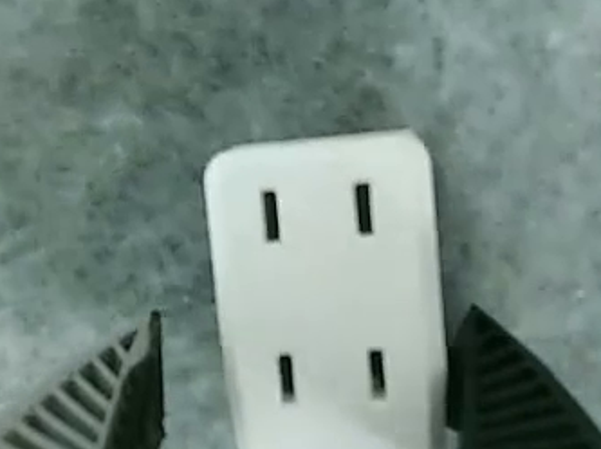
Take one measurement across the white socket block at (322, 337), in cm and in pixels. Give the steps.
True size: about 2.7 cm
Edge pixels: (223, 347), (442, 326)
Apparent size = sqrt((442 - 223)^2 + (347 - 326)^2) = 220 px
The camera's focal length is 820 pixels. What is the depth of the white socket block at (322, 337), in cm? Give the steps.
Depth = focal length * true size / apparent size = 820 * 2.7 / 220 = 10.1 cm
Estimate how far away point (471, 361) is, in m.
0.10
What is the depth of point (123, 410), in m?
0.10
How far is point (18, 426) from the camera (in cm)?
9.4
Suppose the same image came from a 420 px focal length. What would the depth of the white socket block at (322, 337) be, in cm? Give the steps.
Depth = focal length * true size / apparent size = 420 * 2.7 / 220 = 5.2 cm
